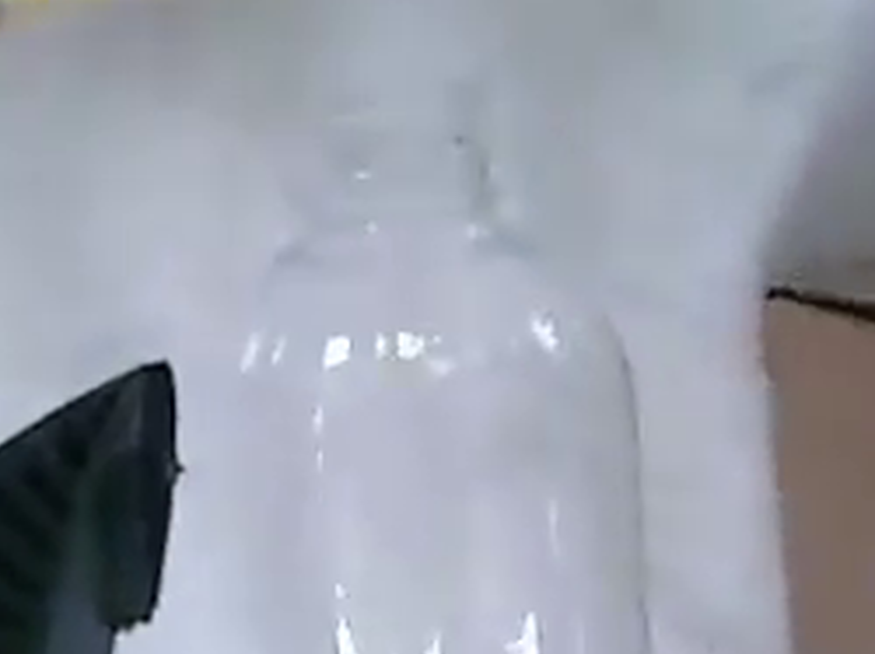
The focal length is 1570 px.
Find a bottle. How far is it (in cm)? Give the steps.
Position in the image: (442, 613)
Edges: (240, 549), (638, 522)
Apparent size = √((638 - 240)² + (549 - 522)²) = 399 px
True size ≈ 4.7 cm
Depth = focal length × true size / apparent size = 1570 × 4.7 / 399 = 18.5 cm
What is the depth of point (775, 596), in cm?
19.3
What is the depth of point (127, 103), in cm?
17.0
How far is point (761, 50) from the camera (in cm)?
18.4
